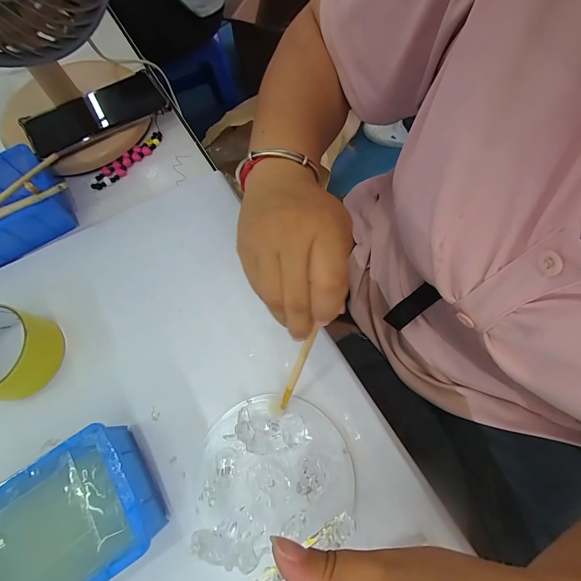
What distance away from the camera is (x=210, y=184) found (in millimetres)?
372

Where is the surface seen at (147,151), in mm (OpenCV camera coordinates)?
(-185, -179, 390)

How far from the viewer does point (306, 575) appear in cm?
13.0

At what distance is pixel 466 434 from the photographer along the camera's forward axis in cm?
37.5

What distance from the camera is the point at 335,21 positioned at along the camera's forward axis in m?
0.250

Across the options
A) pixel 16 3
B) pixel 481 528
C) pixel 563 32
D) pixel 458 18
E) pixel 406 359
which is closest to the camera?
pixel 563 32

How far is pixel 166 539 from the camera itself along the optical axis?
24.4 centimetres

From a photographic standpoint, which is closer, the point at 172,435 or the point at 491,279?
the point at 491,279

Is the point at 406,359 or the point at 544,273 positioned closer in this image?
the point at 544,273

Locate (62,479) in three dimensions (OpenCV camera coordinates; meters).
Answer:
(-0.162, 0.134, 0.215)

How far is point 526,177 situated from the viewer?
176mm

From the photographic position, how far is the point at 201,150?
1.288 feet

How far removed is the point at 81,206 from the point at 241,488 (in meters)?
0.357

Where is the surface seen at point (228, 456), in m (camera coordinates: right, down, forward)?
(-0.052, 0.139, 0.253)

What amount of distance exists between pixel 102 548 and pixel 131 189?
34.5cm

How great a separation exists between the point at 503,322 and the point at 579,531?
136mm

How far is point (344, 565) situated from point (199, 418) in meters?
0.176

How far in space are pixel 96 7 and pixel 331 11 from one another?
21.6cm

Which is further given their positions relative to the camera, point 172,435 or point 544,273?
point 172,435

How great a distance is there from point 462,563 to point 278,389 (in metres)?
0.170

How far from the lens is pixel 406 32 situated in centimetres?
21.2

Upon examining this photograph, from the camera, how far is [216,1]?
33.79 inches

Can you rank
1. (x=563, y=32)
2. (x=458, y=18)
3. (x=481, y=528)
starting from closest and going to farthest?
(x=563, y=32), (x=458, y=18), (x=481, y=528)
